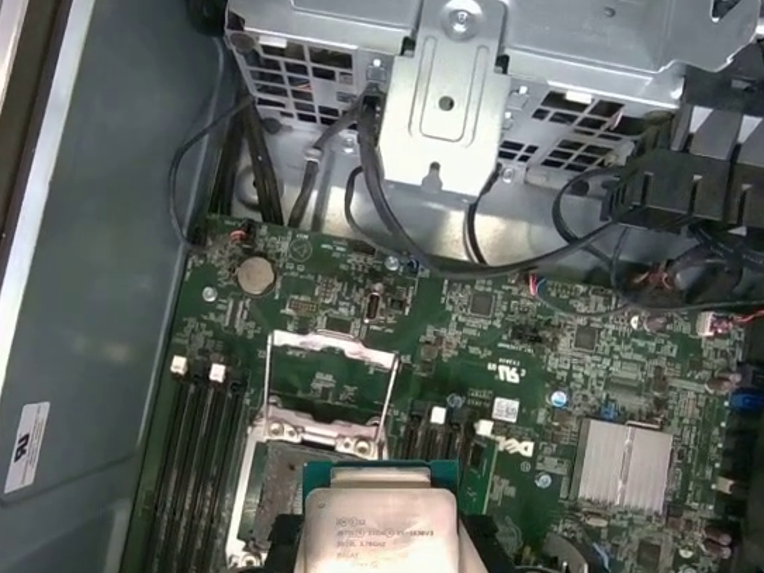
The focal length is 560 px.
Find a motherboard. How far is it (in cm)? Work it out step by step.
Pixel: (318, 348)
Opposite edges: (156, 396), (718, 493)
Size in the image = sqrt((718 - 156)^2 + (493 - 396)^2) = 570 px
True size ≈ 30.3 cm
Distance from the camera = focal length * true size / size in the image = 560 * 30.3 / 570 = 29.8 cm
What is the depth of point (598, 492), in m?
0.284
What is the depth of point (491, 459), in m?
0.295
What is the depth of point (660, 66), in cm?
22.5
